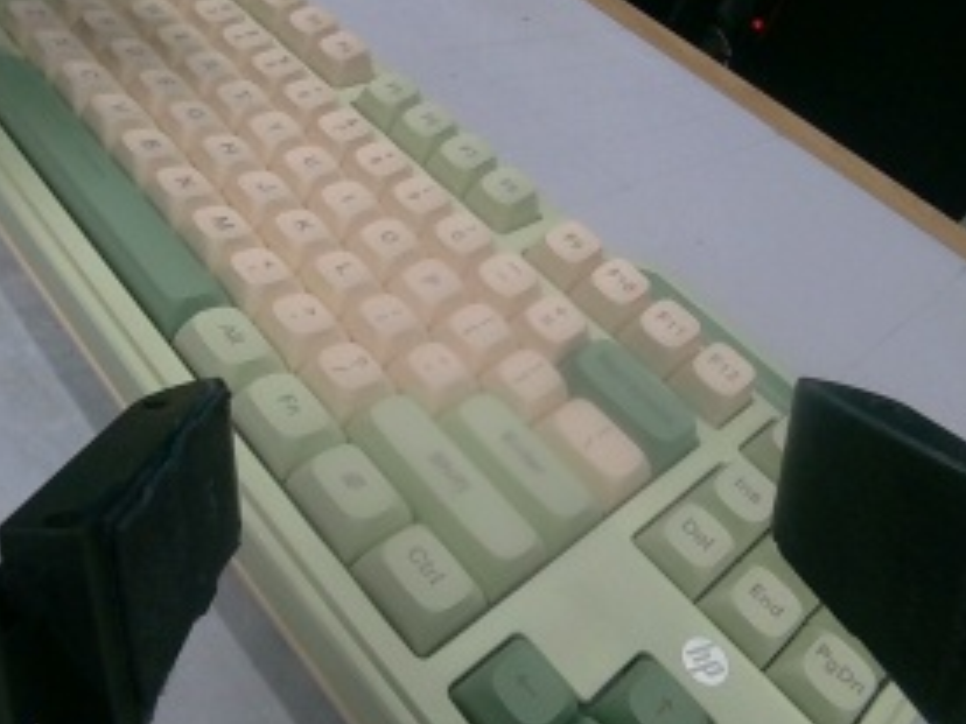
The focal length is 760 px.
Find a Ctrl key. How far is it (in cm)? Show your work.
Location: (425, 592)
Edges: (386, 542), (454, 632)
Size in pixels = √((454 - 386)² + (632 - 542)²) = 113 px
Actual size ≈ 2.1 cm
Distance from the camera = focal length × actual size / size in pixels = 760 × 2.1 / 113 = 14.1 cm
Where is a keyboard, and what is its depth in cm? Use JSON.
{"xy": [568, 641], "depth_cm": 15.3}
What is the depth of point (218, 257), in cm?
19.3
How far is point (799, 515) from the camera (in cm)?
9.4
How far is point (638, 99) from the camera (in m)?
0.400
